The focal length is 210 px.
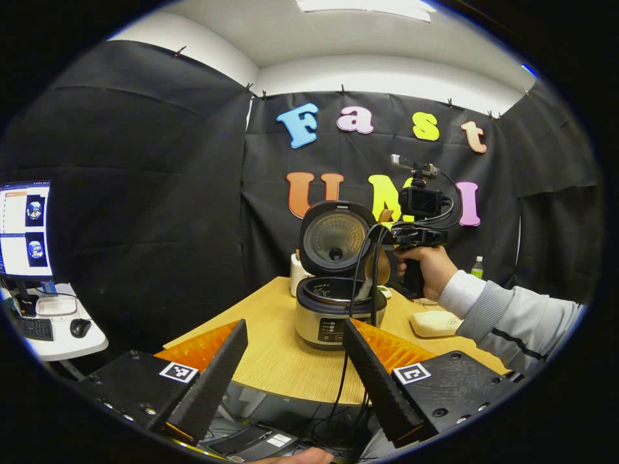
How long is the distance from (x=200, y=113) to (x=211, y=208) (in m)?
0.556

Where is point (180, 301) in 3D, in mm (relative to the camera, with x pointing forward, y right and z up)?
(736, -575, -350)

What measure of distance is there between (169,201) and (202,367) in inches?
32.76

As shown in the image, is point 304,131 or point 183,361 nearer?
point 183,361

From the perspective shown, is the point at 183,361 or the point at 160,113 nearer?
the point at 183,361

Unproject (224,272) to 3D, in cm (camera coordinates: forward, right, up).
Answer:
(99.2, -44.3, -24.3)

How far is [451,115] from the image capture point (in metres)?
0.890

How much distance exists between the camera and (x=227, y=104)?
34.19 inches

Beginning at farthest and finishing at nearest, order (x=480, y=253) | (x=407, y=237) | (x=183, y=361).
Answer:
1. (x=480, y=253)
2. (x=407, y=237)
3. (x=183, y=361)

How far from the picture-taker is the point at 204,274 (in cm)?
87.4

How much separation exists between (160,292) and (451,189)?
156.6 cm

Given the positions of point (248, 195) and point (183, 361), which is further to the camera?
point (248, 195)

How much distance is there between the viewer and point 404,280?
1.058ft

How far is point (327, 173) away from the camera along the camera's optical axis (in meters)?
1.083

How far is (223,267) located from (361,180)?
90.6 cm

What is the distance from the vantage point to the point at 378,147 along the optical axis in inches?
40.55

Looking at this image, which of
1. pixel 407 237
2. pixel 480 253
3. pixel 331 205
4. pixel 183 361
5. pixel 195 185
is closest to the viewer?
pixel 183 361

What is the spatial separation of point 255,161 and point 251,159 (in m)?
0.032

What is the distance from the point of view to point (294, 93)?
104.6 cm

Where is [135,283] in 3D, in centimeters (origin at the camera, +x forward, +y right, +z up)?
(54.2, -65.8, -22.1)

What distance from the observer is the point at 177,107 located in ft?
1.959

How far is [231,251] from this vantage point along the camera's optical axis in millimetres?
1039

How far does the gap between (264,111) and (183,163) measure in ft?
2.273
